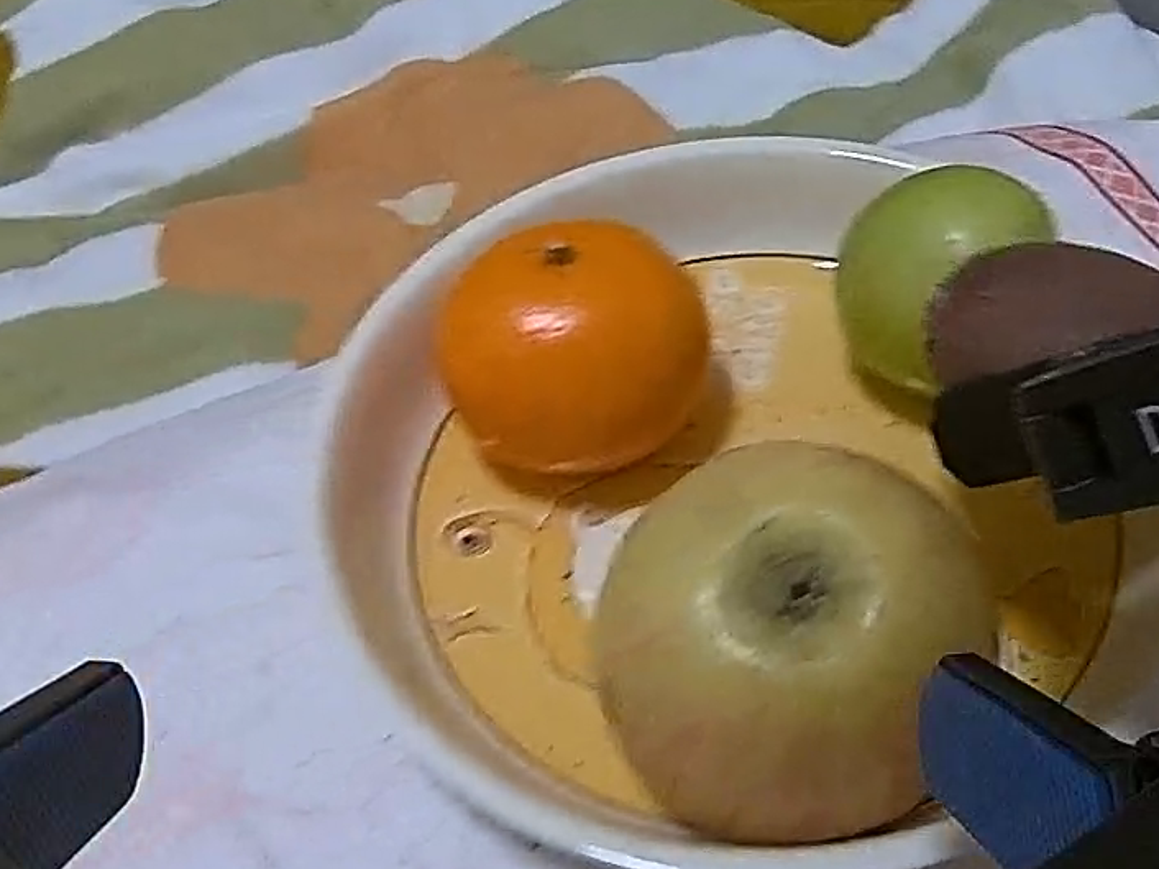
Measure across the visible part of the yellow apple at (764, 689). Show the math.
Physical span ~ 7.1 cm
Edges: (700, 836), (867, 455)
Apparent span = sqrt((867 - 700)**2 + (836 - 455)**2) = 416 px
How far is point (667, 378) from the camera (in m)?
0.264
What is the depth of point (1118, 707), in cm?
20.2
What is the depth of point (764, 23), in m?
0.720
